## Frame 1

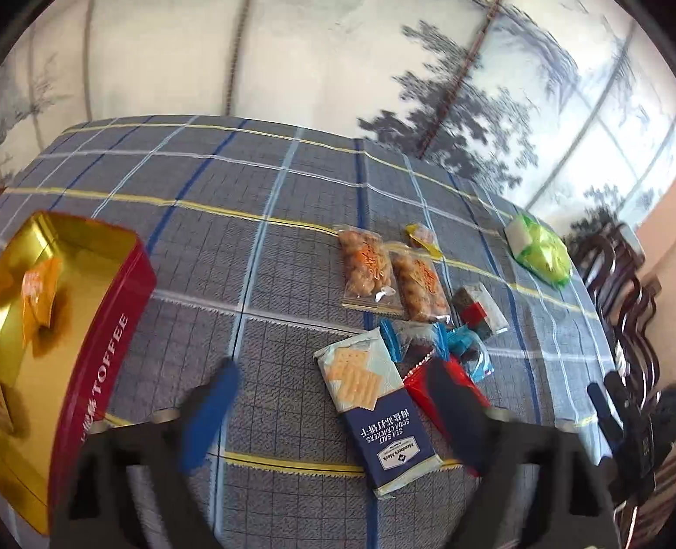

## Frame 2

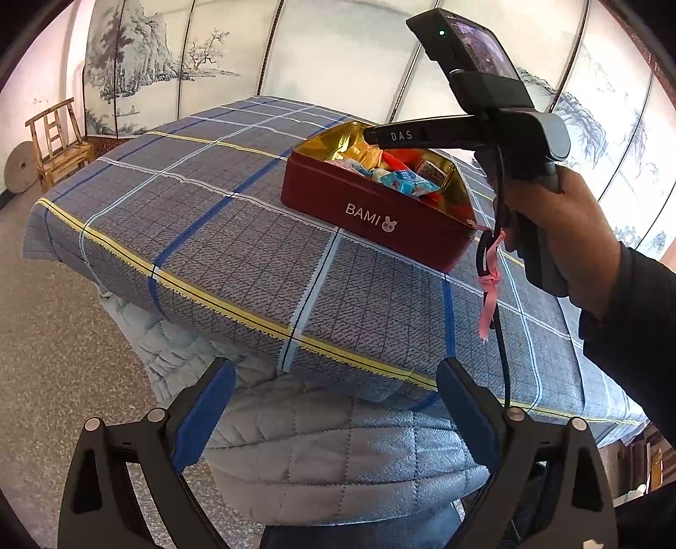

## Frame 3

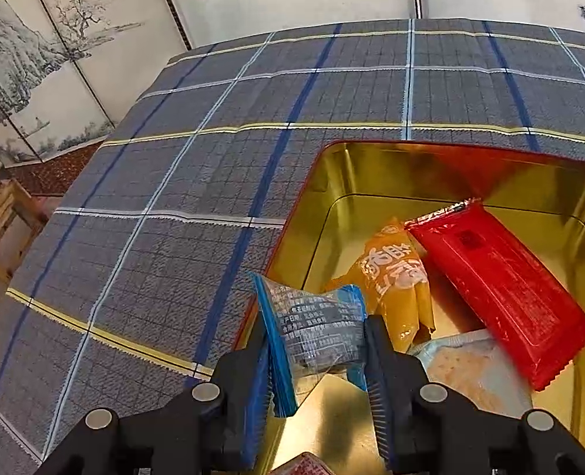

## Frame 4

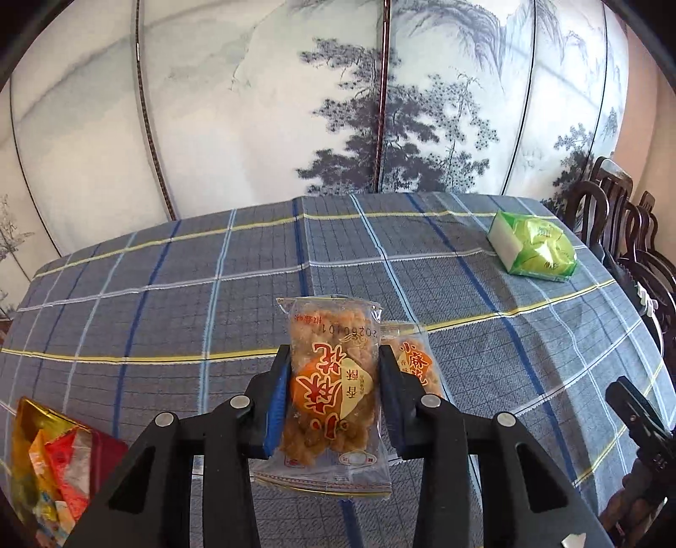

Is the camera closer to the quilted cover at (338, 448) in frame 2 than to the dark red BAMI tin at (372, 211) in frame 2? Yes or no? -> Yes
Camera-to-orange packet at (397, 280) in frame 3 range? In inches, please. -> 6.1 inches
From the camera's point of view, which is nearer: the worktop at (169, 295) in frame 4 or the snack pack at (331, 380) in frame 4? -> The snack pack
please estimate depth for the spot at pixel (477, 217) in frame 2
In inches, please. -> 14.0 inches
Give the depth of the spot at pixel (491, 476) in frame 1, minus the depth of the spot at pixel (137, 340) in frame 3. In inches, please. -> -6.9 inches
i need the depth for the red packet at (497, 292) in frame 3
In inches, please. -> 5.8 inches
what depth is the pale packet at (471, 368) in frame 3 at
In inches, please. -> 5.5 inches
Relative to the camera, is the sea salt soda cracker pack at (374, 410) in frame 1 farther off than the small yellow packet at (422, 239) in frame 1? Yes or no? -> No
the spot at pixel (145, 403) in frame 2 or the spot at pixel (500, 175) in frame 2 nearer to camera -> The spot at pixel (500, 175) in frame 2
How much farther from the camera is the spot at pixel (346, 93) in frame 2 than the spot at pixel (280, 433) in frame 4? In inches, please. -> 24.6 inches
